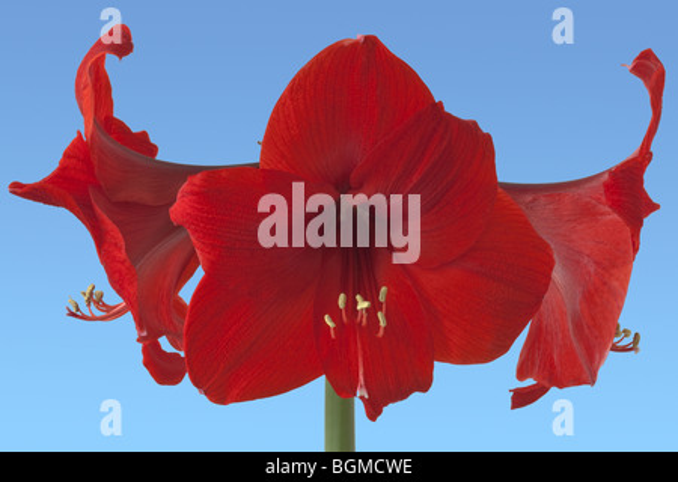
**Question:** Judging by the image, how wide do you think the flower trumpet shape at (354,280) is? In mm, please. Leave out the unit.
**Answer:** 165

